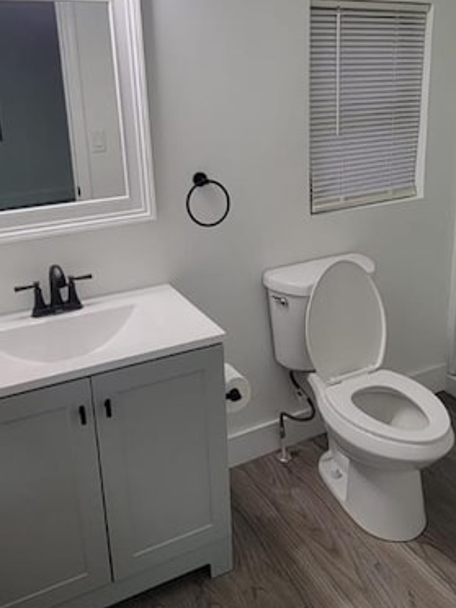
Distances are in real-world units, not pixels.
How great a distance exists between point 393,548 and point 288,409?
2.20 feet

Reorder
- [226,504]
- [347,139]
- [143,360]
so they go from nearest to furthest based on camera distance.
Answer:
1. [143,360]
2. [226,504]
3. [347,139]

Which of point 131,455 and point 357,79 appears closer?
point 131,455

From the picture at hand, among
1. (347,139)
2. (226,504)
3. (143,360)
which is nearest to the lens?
(143,360)

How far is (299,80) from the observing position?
1988mm

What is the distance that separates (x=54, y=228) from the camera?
5.82ft

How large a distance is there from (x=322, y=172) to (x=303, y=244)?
11.7 inches

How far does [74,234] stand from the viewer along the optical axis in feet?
5.98

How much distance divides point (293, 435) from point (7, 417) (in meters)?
1.35

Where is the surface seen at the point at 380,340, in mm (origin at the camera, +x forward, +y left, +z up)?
(2249, -610, -130)

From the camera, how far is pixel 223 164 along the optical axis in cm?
196

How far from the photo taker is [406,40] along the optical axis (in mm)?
2172

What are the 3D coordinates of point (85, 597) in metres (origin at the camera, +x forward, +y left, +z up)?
(1.72, 0.39, -0.80)

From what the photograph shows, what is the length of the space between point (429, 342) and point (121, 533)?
1689 millimetres

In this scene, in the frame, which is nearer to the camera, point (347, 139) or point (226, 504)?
point (226, 504)

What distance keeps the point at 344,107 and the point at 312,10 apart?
38 centimetres

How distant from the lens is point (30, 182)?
5.60 ft

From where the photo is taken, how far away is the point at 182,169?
1902 millimetres

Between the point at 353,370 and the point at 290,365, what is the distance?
0.82 feet

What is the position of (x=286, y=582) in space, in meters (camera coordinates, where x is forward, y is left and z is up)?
(1.88, -0.19, -0.85)

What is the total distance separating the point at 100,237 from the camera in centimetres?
187

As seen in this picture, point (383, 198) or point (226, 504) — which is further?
point (383, 198)

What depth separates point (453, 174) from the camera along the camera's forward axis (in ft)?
8.13
